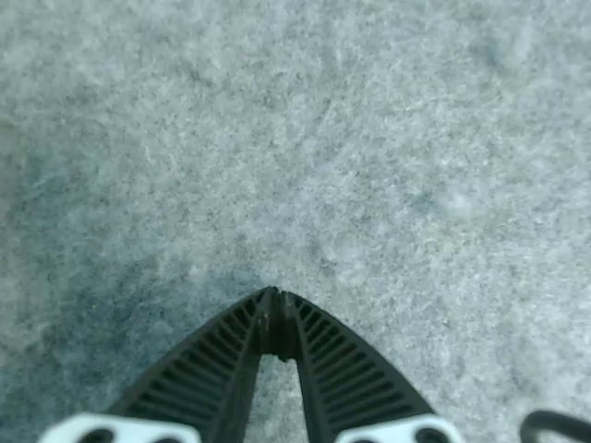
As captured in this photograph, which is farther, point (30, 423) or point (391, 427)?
point (30, 423)

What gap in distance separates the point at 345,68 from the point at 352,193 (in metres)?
0.045

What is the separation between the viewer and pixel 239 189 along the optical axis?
0.143 metres

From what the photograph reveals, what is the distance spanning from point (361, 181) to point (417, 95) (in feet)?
0.120

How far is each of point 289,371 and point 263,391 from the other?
1.0 centimetres

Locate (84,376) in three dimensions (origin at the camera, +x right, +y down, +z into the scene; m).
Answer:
(-0.071, 0.050, 0.134)

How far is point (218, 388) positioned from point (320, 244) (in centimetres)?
6.3

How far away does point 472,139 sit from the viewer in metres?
0.143

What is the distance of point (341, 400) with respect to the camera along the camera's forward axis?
8.5 cm

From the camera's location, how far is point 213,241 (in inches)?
5.52

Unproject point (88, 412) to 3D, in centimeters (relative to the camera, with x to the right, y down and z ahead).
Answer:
(-6.9, 6.1, 13.3)

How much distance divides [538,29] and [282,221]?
114mm

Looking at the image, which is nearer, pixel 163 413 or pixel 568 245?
pixel 163 413

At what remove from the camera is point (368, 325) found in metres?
0.134

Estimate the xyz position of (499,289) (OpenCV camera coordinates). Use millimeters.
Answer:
(62, 22, 134)

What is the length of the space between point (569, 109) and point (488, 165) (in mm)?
34

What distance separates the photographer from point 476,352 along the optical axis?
13.1 centimetres

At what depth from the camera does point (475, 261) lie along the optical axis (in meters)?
0.136

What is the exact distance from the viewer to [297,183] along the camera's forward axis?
142 mm

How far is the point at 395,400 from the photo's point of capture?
8.5cm

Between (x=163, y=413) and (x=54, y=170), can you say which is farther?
(x=54, y=170)
